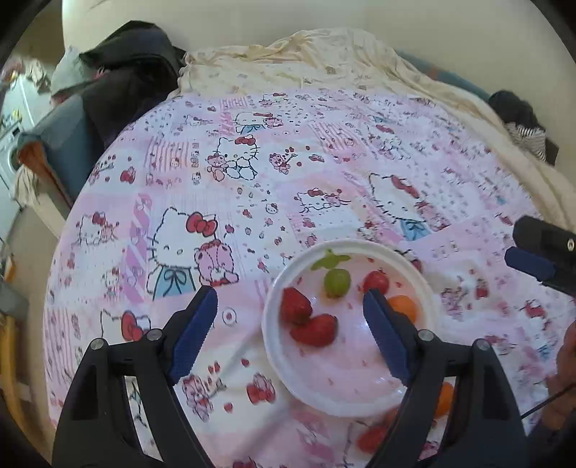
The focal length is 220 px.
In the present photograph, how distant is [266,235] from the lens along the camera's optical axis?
0.884 ft

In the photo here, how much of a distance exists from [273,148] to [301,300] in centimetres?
28.7

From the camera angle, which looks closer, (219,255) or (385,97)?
(219,255)

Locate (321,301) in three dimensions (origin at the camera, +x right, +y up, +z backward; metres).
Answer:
(0.036, -0.078, -0.237)

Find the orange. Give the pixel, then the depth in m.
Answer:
(404,306), 0.203 m

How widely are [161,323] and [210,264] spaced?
8.5 cm

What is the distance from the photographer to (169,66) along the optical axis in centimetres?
65.6

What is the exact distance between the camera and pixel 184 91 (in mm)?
564

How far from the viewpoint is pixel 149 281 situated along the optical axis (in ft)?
0.68

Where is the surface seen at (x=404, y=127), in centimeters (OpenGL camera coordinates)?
(30.7, 27.7, -49.0)

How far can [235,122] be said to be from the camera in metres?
0.45

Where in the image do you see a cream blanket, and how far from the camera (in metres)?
(323, 58), 0.909 metres

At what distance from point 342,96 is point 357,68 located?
521mm

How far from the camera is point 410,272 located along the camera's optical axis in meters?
0.24

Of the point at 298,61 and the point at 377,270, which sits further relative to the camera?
the point at 298,61

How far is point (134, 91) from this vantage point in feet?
1.73

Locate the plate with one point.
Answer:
(270, 335)

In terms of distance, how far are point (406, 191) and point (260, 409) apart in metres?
0.36

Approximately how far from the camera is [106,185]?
24.7 centimetres

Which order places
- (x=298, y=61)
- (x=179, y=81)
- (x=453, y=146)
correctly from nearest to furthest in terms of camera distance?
(x=453, y=146), (x=179, y=81), (x=298, y=61)
